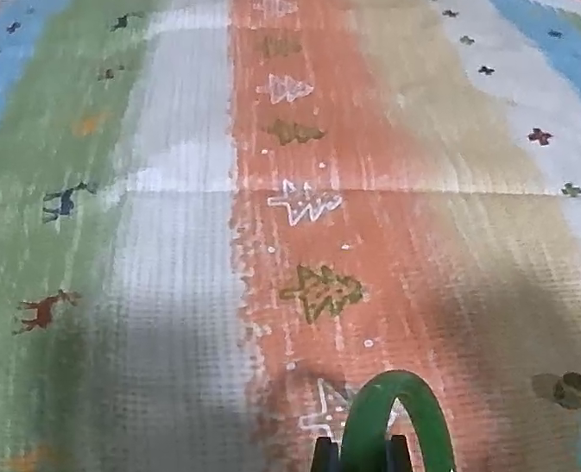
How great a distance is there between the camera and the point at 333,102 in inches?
15.48

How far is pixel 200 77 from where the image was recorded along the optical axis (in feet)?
1.34

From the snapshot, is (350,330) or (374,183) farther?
(374,183)

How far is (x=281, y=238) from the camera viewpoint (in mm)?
291

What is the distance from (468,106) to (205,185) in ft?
0.74

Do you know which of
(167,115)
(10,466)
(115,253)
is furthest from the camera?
(167,115)

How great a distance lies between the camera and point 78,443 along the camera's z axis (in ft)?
0.66

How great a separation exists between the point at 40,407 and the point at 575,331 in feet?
0.90

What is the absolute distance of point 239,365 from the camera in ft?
0.77

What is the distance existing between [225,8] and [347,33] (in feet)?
0.41

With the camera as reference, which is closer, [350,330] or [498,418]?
[498,418]

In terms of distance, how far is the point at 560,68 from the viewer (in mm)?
486

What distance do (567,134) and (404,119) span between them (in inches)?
5.63

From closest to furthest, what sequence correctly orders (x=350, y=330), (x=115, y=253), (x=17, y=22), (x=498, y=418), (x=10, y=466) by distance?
(x=10, y=466)
(x=498, y=418)
(x=350, y=330)
(x=115, y=253)
(x=17, y=22)

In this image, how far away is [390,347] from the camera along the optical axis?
0.24 meters

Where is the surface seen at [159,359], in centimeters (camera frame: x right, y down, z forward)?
(-6.1, 5.4, 23.3)

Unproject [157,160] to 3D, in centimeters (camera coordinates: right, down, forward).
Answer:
(-8.5, -4.9, 33.0)

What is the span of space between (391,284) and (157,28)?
347 millimetres

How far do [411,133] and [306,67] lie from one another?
113 mm

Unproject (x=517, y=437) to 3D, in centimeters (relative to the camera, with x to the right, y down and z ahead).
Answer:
(10.3, 9.0, 21.4)

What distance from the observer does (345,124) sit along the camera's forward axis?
1.221 feet

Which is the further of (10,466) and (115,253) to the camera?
(115,253)

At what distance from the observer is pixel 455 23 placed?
0.52m
